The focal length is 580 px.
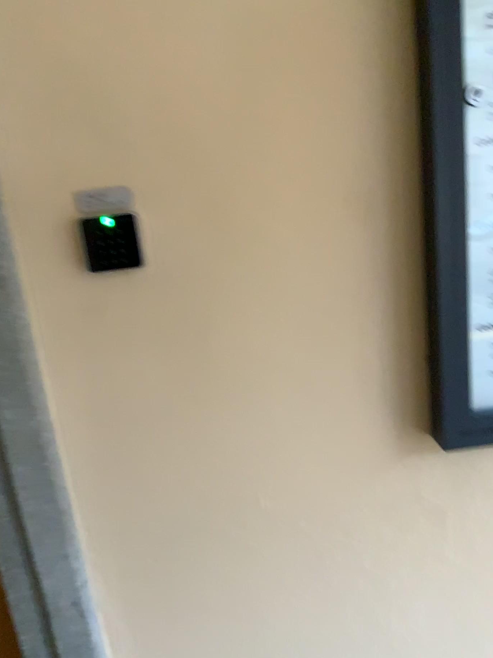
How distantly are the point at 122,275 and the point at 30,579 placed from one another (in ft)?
1.84

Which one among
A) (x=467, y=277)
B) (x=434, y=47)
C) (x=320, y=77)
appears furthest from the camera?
(x=467, y=277)

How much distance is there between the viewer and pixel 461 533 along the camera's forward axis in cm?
110

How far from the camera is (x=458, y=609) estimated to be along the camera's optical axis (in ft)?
3.75

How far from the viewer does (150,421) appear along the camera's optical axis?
3.27 ft

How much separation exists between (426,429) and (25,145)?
81 cm

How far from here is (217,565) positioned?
108cm

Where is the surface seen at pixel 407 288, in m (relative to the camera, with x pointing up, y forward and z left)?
(0.07, 0.96, -0.27)

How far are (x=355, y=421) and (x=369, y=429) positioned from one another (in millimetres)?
30

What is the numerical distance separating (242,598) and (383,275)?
0.66 meters

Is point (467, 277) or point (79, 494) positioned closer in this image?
point (467, 277)

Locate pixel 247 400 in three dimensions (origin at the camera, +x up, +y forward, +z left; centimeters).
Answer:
(-12, 100, 0)

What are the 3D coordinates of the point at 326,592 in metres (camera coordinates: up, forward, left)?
(-0.50, 1.12, -0.15)

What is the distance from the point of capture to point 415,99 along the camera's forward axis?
0.88 m

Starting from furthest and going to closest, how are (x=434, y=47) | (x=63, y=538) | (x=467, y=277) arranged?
(x=63, y=538) > (x=467, y=277) > (x=434, y=47)

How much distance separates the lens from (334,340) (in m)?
0.98

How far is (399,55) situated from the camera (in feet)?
2.84

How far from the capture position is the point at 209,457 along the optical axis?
1022mm

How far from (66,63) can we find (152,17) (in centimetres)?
14

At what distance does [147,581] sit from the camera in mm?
1083

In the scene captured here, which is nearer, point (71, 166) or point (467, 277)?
point (71, 166)

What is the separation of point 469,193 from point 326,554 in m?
0.69

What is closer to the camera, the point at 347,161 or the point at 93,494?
the point at 347,161
